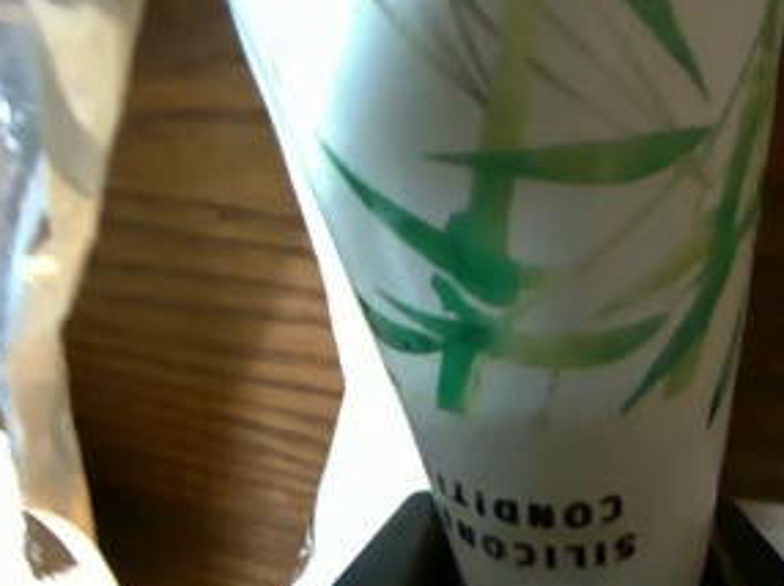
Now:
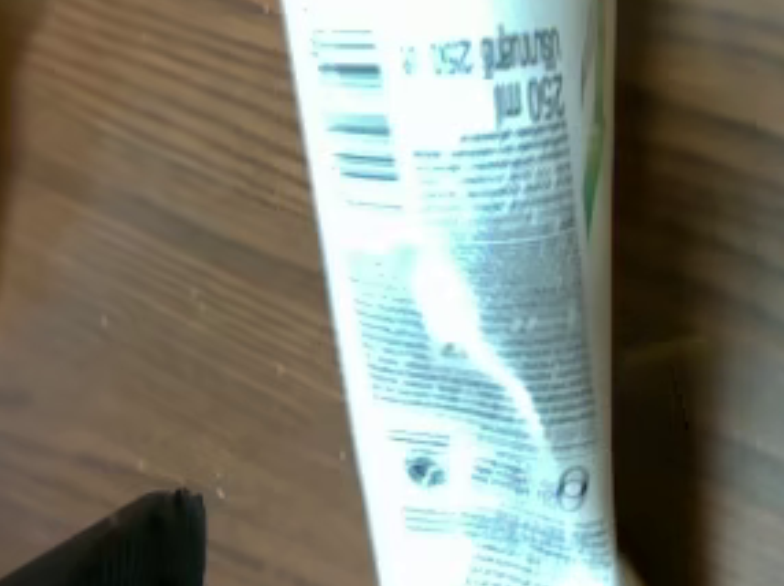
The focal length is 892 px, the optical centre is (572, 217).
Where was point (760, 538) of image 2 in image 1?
out of view
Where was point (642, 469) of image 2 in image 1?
out of view
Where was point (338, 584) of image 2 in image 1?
out of view
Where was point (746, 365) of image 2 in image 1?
out of view
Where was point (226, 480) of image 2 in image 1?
out of view
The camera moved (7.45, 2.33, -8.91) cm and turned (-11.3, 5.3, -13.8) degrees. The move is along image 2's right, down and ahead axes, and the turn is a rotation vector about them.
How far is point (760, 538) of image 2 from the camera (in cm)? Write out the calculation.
In image 1: out of view, so can't triangulate
Depth by eye ≈ 17.7 cm
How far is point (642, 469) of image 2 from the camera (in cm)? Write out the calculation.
In image 1: out of view, so can't triangulate
Depth by eye ≈ 18.4 cm
